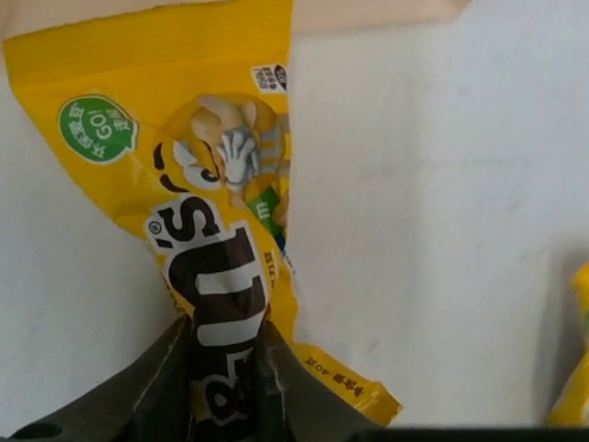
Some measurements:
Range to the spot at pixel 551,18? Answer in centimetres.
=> It's roughly 20.4 cm from the lens.
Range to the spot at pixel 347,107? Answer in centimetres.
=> It's roughly 17.5 cm from the lens.
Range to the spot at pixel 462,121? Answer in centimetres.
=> It's roughly 18.8 cm from the lens.
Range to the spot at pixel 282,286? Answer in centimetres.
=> It's roughly 13.6 cm from the lens.
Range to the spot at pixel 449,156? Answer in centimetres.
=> It's roughly 18.4 cm from the lens.
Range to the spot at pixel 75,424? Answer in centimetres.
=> It's roughly 7.3 cm from the lens.
